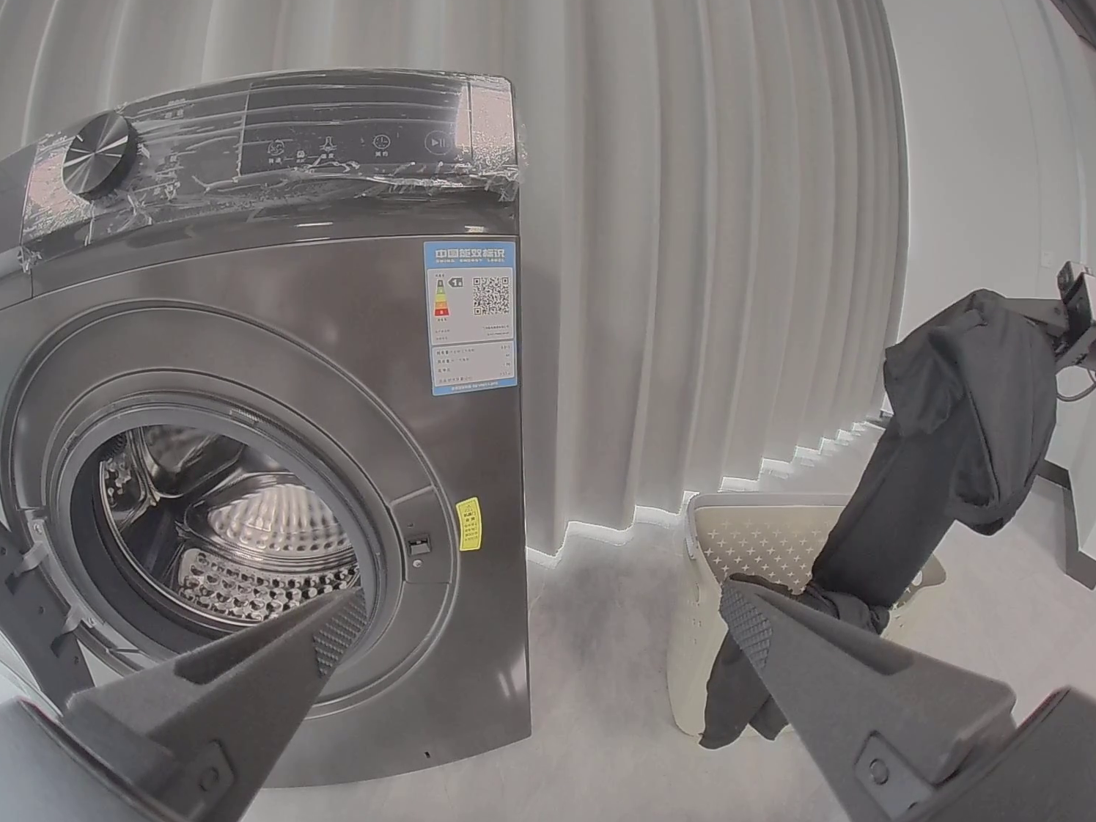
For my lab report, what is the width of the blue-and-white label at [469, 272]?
roughly 2.5 inches
